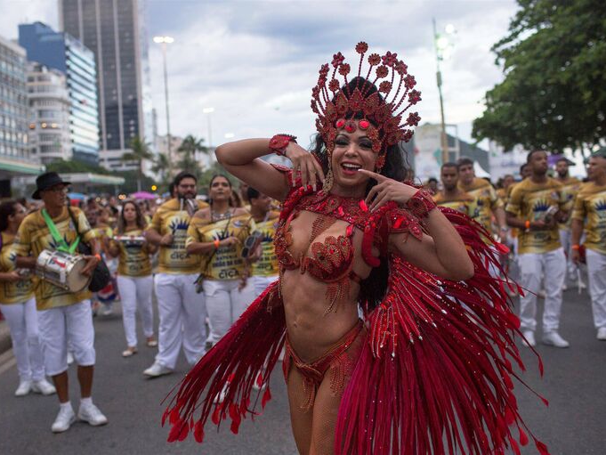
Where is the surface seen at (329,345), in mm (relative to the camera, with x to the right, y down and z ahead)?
(118, 519, 2652)

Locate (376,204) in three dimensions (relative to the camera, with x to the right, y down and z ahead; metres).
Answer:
(0.30, -0.09, 2.45)

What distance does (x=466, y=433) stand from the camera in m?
2.50

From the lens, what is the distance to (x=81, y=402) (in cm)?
518

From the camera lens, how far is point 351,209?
8.85ft

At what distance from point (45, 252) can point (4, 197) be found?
7481 mm

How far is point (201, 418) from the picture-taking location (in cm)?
312

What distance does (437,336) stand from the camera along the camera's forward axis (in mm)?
2538

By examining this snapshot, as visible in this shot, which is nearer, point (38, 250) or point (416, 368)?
point (416, 368)

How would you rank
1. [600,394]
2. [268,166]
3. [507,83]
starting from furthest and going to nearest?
[507,83], [600,394], [268,166]

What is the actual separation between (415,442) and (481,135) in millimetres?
23029

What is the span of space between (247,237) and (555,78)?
14.4 meters

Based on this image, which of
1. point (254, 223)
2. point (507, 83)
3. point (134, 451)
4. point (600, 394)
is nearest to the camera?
point (134, 451)

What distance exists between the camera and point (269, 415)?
5078 millimetres

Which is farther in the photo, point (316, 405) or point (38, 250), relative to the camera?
point (38, 250)

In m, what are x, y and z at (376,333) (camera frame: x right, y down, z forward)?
(0.31, 0.45, 2.54)

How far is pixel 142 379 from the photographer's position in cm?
642

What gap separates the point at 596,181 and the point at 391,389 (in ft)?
19.7

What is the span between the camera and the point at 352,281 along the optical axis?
267cm

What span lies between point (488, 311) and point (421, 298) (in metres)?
0.34

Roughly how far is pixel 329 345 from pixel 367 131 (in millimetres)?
962

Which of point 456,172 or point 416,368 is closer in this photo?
point 416,368

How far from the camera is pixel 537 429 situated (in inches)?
176
